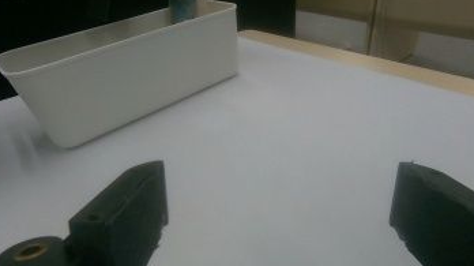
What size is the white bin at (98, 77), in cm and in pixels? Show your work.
Real size ≈ 25.9 cm
Edges: (26, 102), (236, 46)
Apparent size = √((236 - 26)² + (102 - 46)²) = 217 px
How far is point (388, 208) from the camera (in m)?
0.230
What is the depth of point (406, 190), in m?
0.091
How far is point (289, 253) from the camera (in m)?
0.208
